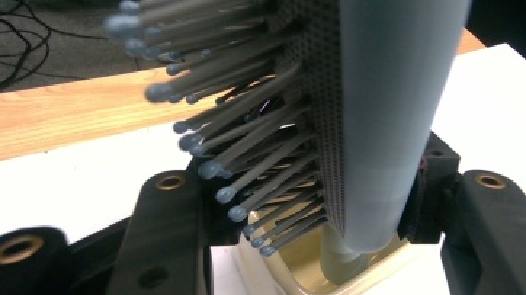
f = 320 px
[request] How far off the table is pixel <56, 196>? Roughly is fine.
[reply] roughly 0 cm
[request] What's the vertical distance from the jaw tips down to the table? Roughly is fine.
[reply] roughly 16 cm
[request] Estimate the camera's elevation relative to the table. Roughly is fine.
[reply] roughly 25 cm
